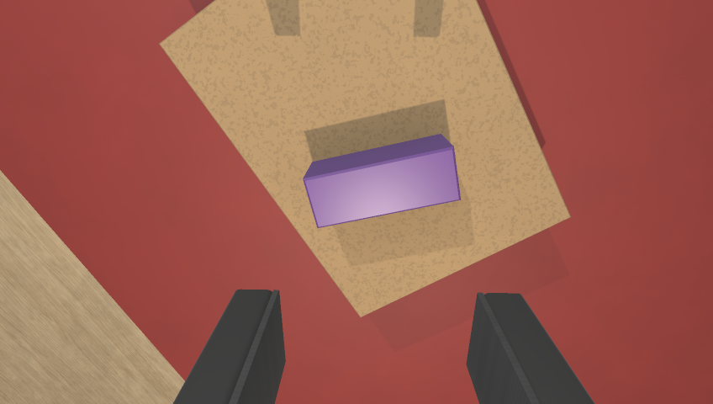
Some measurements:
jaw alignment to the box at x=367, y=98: Left: 0 cm; up: 4 cm.
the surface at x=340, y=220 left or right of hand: Left.
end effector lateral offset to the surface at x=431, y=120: Right: 3 cm.
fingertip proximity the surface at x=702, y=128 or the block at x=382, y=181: The block at x=382, y=181.
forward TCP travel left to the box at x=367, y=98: 14 cm.
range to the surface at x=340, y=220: 19 cm.
